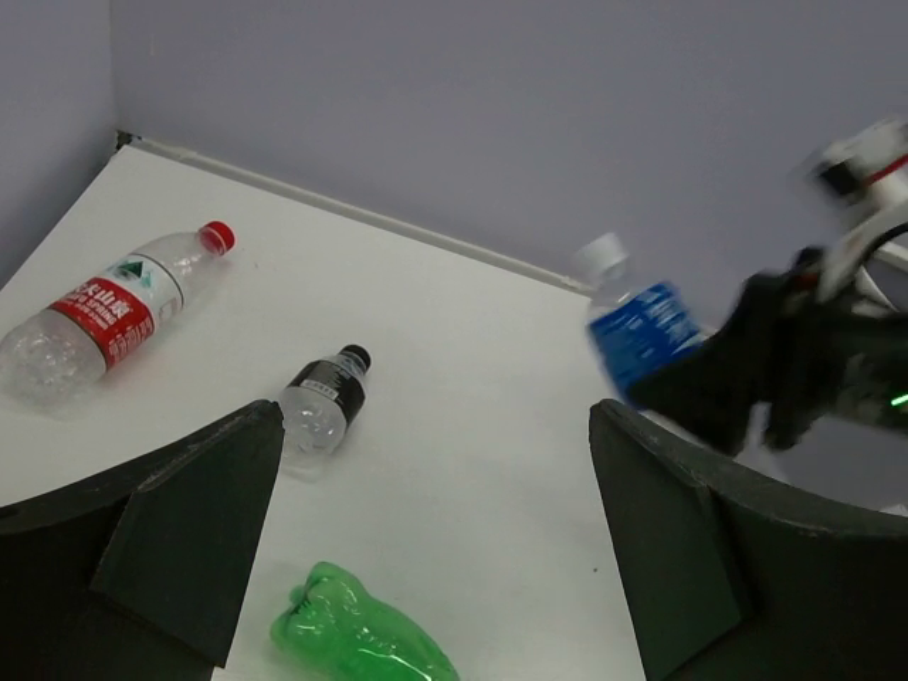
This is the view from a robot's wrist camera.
Across, is the white-and-red label seen at (121,305) bigger than 0.088m? (Y/N)
Answer:
N
Across, is the blue label seen at (650,332) bigger than 0.12m? (Y/N)
Answer:
N
How far away from the viewer does the blue label seen at (650,332) sit (m)? Leave out the unit.
Answer:
0.328
